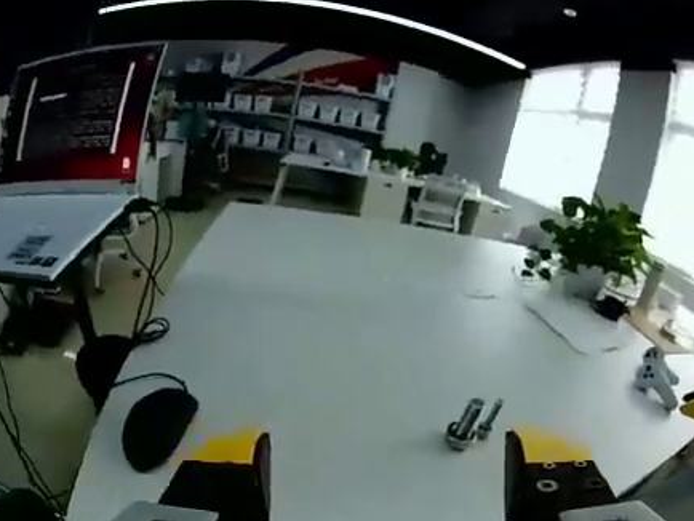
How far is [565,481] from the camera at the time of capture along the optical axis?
0.06m

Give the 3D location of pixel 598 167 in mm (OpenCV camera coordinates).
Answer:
(2433, -988, 2569)

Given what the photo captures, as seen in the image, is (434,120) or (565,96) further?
(434,120)

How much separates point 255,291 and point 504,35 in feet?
15.33

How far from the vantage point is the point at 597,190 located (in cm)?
243.4

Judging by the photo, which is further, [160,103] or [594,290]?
[160,103]

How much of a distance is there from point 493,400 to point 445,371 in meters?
0.09

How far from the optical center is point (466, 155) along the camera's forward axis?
5.23m

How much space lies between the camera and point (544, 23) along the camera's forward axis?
262.4 cm

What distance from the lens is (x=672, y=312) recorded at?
1.05m

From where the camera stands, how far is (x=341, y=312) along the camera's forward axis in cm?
60.6

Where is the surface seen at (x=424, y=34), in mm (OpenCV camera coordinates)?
(1077, -3517, 4277)

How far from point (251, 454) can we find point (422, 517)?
0.880 feet

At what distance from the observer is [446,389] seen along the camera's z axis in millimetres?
445

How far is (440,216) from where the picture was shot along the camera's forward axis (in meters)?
3.29

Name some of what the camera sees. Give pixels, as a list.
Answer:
- red-lit monitor (80, 106)

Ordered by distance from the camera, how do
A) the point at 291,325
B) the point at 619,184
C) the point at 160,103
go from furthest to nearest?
the point at 160,103 → the point at 619,184 → the point at 291,325

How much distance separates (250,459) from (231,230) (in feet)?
2.95
